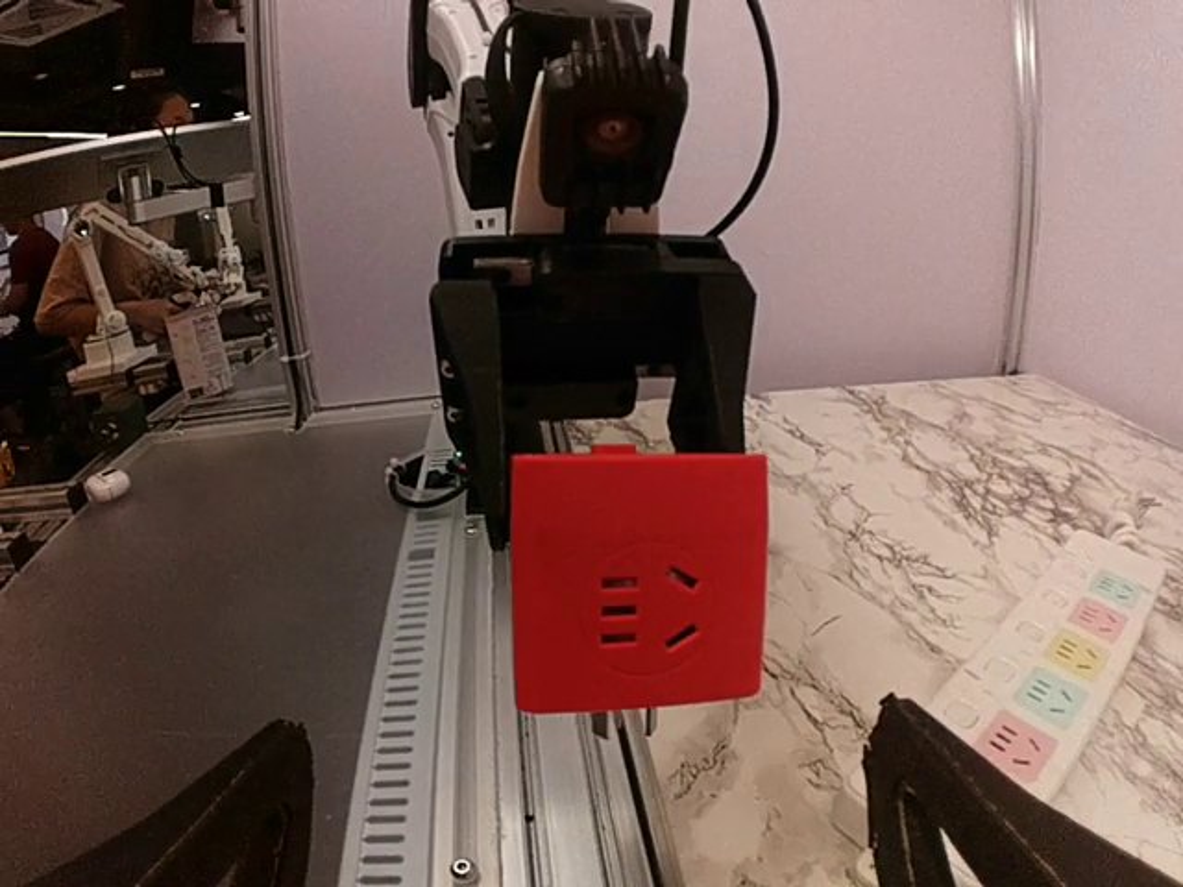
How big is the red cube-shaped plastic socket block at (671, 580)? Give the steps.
Physical span ≈ 5.7 cm
Opposite edges: (512, 580), (766, 580)
Span in the image = 766 - 512 = 254 px
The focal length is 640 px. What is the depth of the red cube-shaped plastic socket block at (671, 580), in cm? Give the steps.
Depth = focal length * physical span / span in the image = 640 * 5.7 / 254 = 14.4 cm
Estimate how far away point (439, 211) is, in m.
0.688
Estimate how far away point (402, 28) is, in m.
0.600
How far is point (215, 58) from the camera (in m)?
0.677
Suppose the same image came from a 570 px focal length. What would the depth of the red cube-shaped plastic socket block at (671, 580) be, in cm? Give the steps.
Depth = focal length * physical span / span in the image = 570 * 5.7 / 254 = 12.8 cm
